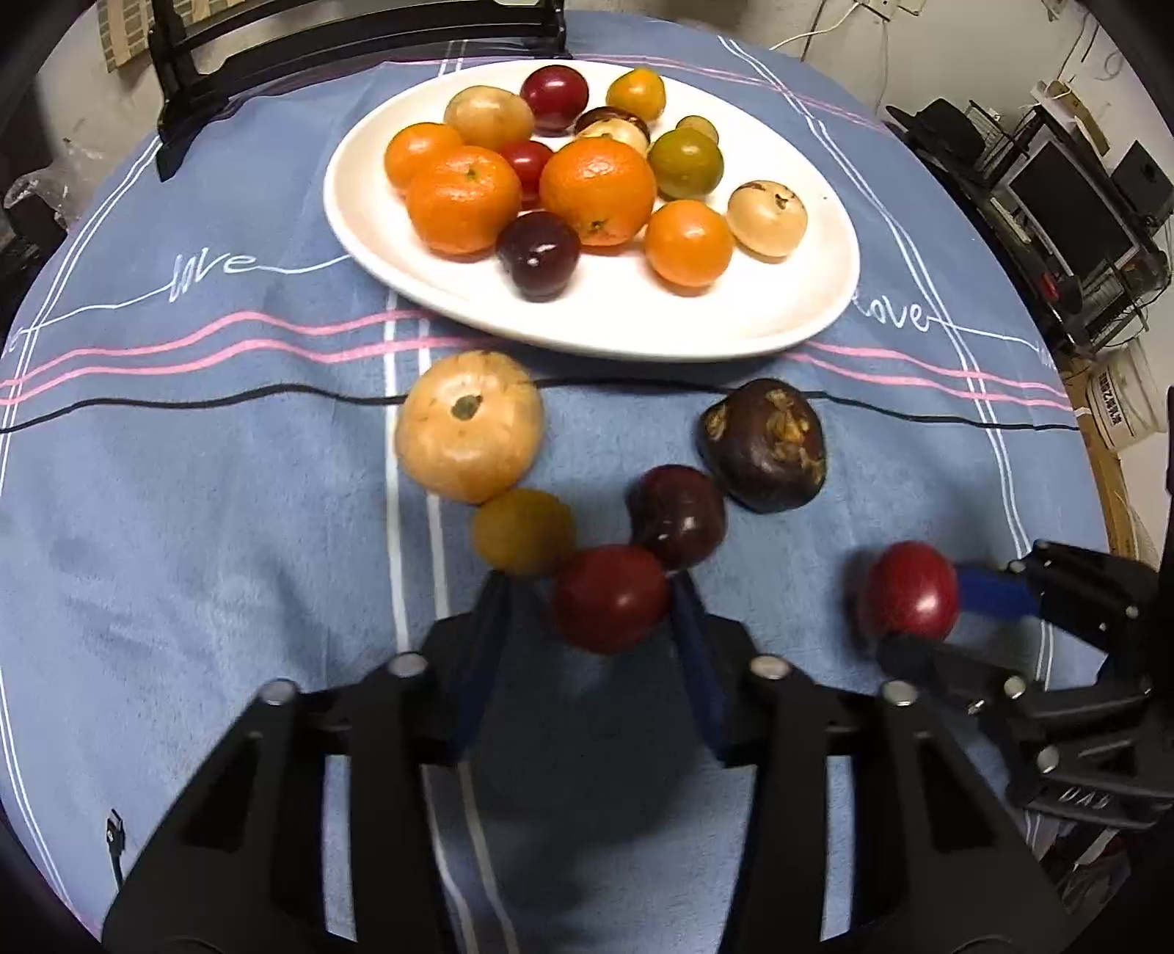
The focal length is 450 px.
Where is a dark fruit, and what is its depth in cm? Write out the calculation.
Position in the image: (674, 505)
Endpoints: (631, 522), (724, 510)
Apparent size = sqrt((724 - 631)^2 + (522 - 510)^2) = 94 px
Physical size: about 2.8 cm
Depth = focal length * physical size / apparent size = 450 * 2.8 / 94 = 13.4 cm
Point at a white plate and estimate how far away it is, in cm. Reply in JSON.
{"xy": [613, 310], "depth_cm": 16.2}
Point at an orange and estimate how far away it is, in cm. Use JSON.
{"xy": [467, 197], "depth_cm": 13.5}
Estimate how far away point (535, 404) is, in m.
0.128
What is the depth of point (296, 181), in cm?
17.5
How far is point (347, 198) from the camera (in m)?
0.140
